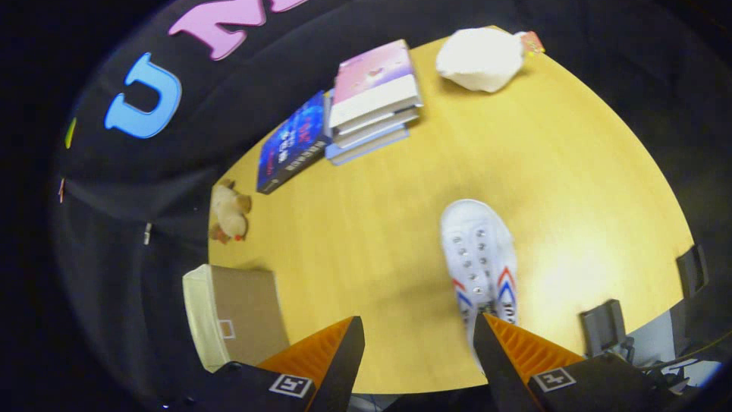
Tell me the distance between the camera and the storage box @ 234,316.
Answer: 14.7 inches
Depth of pixel 563,79 from the viewer?
Answer: 10.7 inches
Looking at this photo, what's the depth of the white crumpled bag @ 480,58?
Answer: 11.3 inches
Is the small plush toy @ 230,213 farther from the camera than pixel 529,218? Yes or no?
Answer: Yes
Next: the dark blue book @ 294,141 or the yellow wooden table @ 571,168, which is closer to the camera?
Answer: The yellow wooden table
